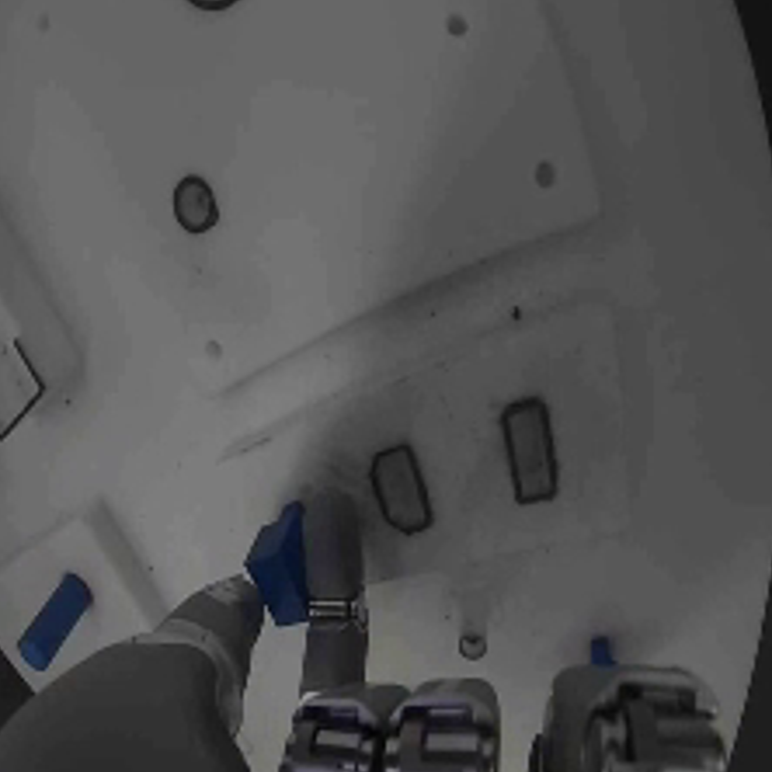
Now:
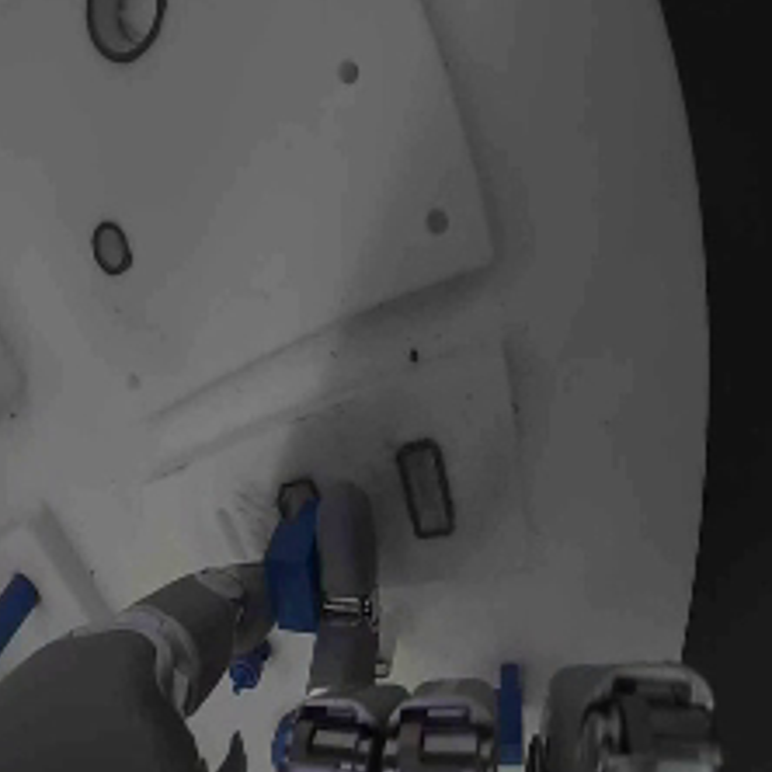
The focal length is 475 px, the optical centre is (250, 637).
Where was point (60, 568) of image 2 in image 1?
[117, 565]
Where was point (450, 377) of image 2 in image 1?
[557, 333]
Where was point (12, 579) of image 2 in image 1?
[62, 580]
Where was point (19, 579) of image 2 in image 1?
[70, 579]
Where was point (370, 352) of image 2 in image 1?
[471, 312]
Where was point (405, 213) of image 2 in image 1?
[513, 166]
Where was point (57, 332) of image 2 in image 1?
[123, 304]
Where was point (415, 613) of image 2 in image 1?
[506, 590]
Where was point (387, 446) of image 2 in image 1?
[492, 407]
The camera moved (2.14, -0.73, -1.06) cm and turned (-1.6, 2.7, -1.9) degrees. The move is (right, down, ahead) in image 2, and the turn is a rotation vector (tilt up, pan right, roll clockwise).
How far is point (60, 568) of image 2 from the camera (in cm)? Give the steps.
Match in image 1: (117, 565)
Lens distortion: too large to triangulate
Depth ≈ 20.2 cm
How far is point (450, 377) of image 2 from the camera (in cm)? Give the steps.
Match in image 1: (557, 333)
Lens distortion: too large to triangulate
Depth ≈ 9.9 cm
